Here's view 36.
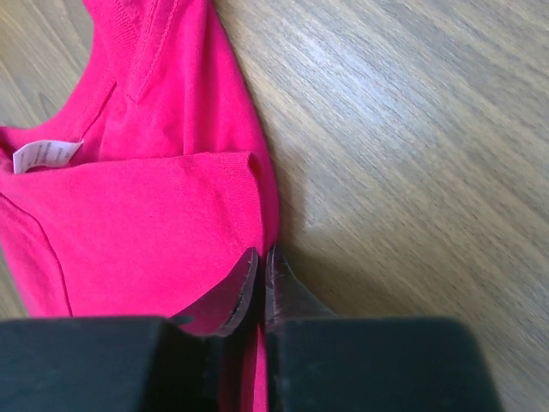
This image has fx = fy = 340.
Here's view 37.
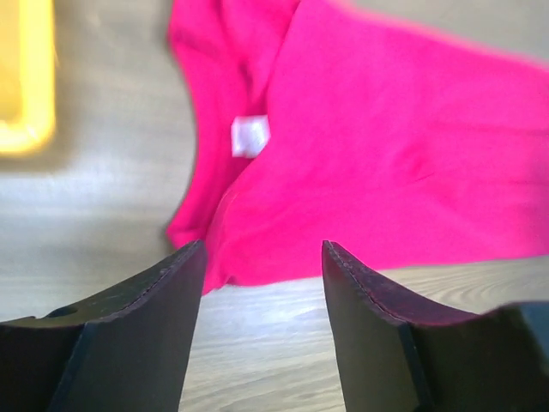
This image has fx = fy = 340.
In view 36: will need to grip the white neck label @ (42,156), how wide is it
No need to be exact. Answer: approximately 16 millimeters
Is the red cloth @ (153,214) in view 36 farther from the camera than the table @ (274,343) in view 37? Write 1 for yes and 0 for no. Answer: 0
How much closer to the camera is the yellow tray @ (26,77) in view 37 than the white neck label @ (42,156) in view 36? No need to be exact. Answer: 50 millimeters
